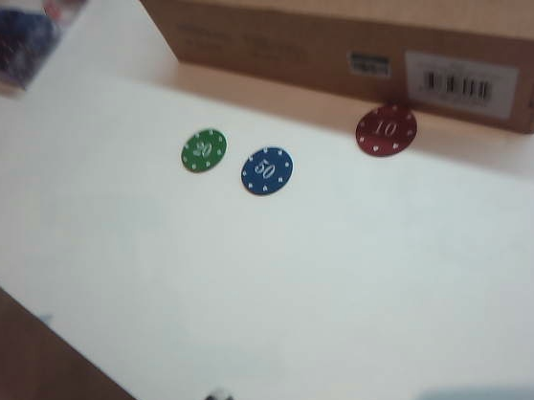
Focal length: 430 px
After spinning the image a half circle, would the box at 477,61 lie right or left of centre?
A: right
B: left
B
Suppose the image is cut in two down the middle and only the right piece is saved. Is the part of the box at 477,61 in the saved piece?
A: yes
B: no
A
